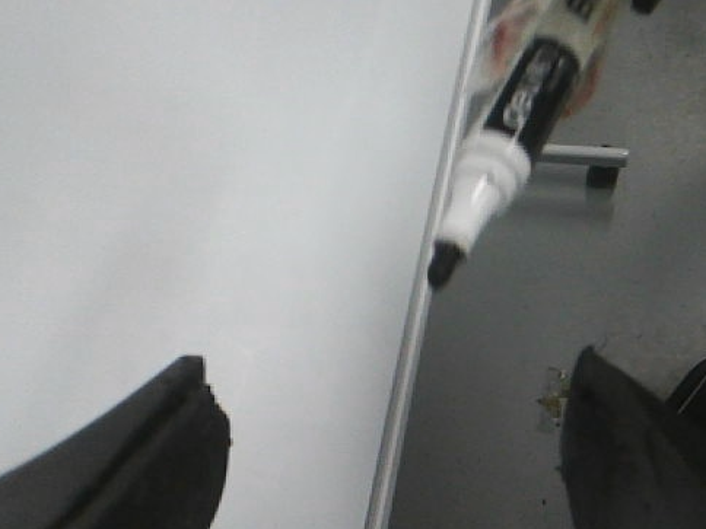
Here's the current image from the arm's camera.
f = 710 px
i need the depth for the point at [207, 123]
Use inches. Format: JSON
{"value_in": 14.9}
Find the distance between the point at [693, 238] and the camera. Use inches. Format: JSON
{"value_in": 45.0}
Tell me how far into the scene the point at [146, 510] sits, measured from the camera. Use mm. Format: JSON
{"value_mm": 88}
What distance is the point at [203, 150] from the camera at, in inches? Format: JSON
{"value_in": 14.7}
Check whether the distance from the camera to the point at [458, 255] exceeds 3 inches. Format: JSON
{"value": true}
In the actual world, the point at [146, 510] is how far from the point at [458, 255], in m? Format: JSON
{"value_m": 0.066}
